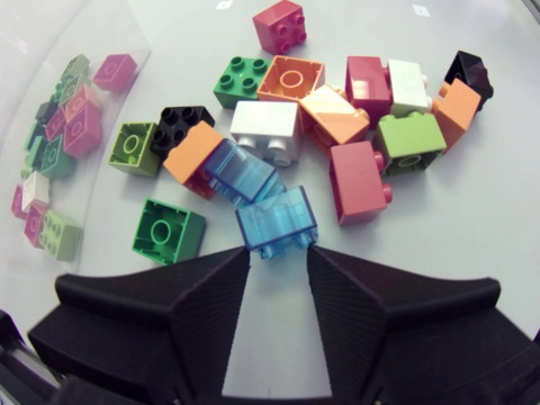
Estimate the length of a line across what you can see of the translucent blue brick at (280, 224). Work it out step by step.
Physical size ≈ 3.0 cm
Opposite edges: (243, 238), (312, 213)
Size in pixels = sqrt((312 - 243)^2 + (238 - 213)^2) = 73 px
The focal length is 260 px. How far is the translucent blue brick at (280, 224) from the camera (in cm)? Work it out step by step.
Distance = focal length * physical size / size in pixels = 260 * 3.0 / 73 = 10.7 cm
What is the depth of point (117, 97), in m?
0.18
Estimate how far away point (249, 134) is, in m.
0.12
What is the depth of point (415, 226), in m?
0.12
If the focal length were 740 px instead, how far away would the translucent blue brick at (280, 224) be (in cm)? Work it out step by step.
Distance = focal length * physical size / size in pixels = 740 * 3.0 / 73 = 30.4 cm
